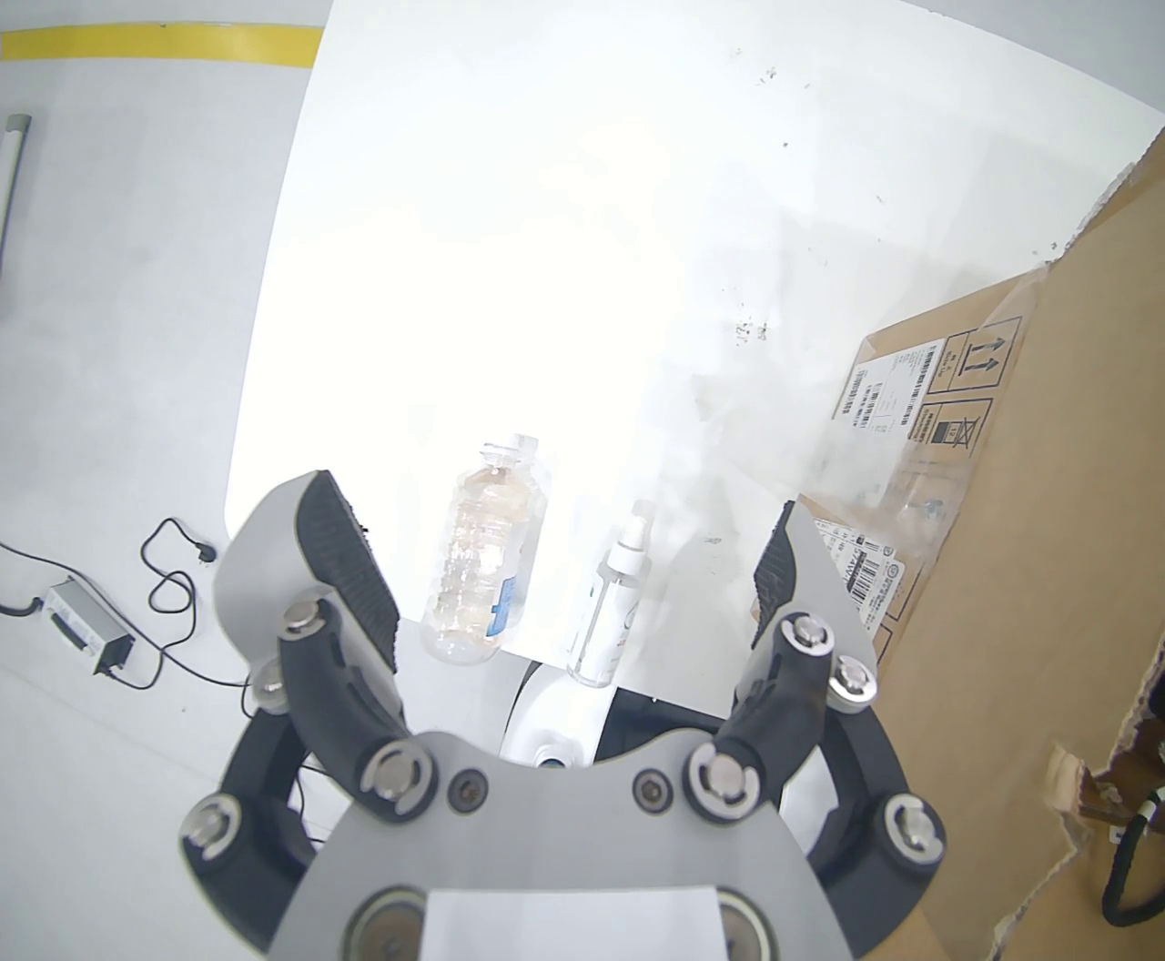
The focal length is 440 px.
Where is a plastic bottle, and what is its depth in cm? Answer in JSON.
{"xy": [616, 585], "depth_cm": 33.1}
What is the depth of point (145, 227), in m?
1.01
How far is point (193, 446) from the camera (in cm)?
104.1
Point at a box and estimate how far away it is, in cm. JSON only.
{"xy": [1008, 485], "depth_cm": 14.3}
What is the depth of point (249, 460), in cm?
38.7
